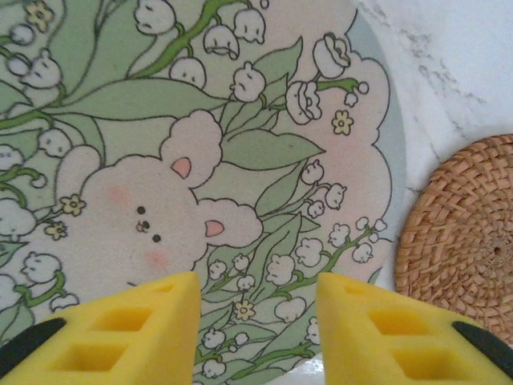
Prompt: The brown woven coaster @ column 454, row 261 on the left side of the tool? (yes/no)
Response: no

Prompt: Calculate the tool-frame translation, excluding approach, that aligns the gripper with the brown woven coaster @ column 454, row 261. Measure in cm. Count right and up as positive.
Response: 8.8, -2.3

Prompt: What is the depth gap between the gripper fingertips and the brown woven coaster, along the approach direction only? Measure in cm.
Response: 3.9

